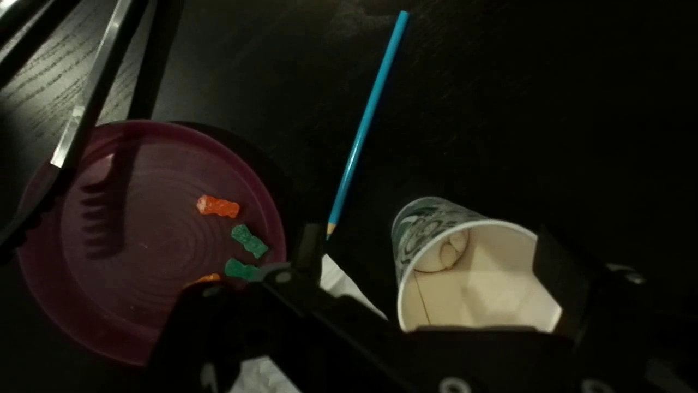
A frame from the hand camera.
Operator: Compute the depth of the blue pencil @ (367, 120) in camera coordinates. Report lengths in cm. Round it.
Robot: 29 cm
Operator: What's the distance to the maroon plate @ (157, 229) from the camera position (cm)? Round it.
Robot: 30 cm
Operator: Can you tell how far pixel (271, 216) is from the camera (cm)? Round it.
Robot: 29 cm
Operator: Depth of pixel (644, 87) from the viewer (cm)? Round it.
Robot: 30 cm
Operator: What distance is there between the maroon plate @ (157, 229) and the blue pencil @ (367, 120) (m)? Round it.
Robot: 0.18 m
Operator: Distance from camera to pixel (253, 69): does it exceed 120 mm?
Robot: Yes
